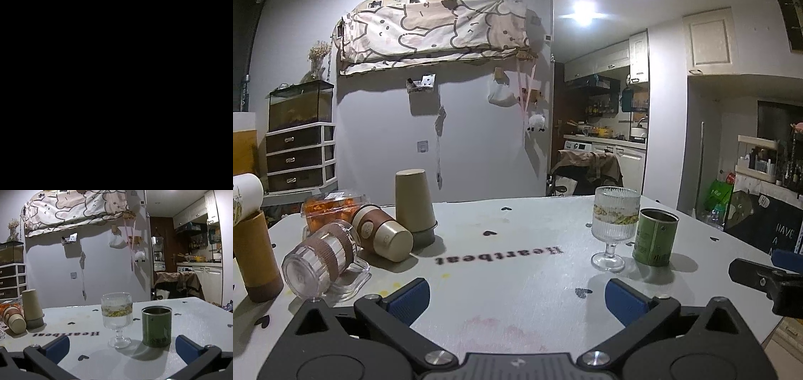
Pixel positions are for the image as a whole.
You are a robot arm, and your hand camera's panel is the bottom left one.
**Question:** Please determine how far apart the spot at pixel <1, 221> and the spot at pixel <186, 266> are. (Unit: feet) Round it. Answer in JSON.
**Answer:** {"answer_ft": 10}

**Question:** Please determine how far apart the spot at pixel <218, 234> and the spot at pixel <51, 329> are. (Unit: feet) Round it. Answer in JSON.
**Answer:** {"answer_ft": 8}

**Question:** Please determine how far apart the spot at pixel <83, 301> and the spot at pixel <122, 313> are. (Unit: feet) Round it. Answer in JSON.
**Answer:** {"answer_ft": 4}

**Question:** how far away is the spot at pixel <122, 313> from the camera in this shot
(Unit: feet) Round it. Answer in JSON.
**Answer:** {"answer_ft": 1}

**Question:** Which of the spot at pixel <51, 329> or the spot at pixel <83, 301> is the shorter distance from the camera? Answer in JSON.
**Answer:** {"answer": "spot at pixel <51, 329>"}

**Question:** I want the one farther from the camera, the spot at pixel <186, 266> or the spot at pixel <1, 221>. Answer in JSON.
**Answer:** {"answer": "spot at pixel <186, 266>"}

